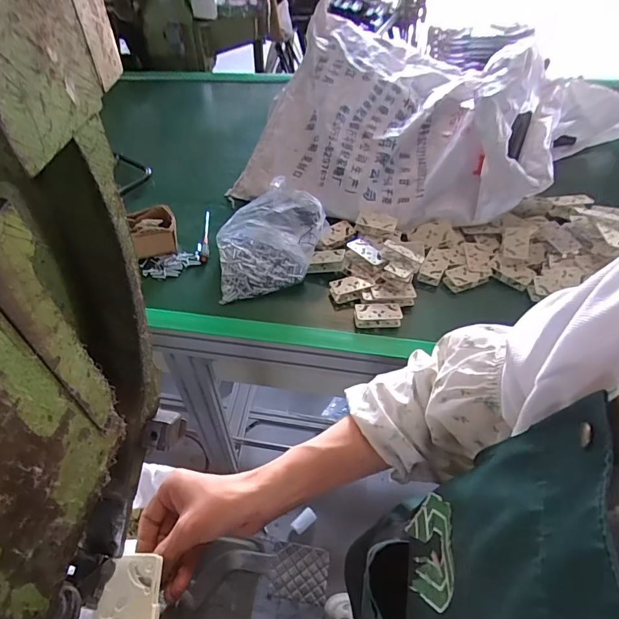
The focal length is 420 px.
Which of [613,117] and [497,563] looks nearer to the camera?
[497,563]

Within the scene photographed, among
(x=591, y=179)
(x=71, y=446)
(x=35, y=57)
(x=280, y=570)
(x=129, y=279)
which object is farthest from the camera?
(x=591, y=179)

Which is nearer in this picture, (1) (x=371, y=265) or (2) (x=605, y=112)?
(1) (x=371, y=265)

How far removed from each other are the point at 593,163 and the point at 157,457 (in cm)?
152.0

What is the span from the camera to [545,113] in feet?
3.426

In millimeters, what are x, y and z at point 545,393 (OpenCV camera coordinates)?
(127, 47, 243)

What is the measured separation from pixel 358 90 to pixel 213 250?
0.479 metres

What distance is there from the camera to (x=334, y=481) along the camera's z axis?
368mm

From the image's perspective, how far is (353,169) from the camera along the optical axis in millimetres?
942

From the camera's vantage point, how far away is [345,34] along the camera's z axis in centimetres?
108.8

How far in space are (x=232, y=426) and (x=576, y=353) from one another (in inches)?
49.99

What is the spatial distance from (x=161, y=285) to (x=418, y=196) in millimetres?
559

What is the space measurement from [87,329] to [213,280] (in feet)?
2.033

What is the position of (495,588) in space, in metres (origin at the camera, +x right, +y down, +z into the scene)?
(0.095, 0.144, 0.216)

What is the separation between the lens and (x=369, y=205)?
93.5 centimetres

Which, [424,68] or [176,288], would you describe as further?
[424,68]

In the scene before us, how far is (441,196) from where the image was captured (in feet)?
3.064

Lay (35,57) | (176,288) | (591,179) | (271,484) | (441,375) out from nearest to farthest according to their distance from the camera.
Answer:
(35,57), (271,484), (441,375), (176,288), (591,179)

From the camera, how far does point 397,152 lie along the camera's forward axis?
0.979m

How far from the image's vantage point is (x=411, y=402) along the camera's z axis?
0.389 metres

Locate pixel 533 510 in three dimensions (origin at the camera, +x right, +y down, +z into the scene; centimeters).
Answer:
(11.1, 10.2, 21.7)

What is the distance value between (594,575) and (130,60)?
8.715 ft

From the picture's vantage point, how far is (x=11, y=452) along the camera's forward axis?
0.128 meters
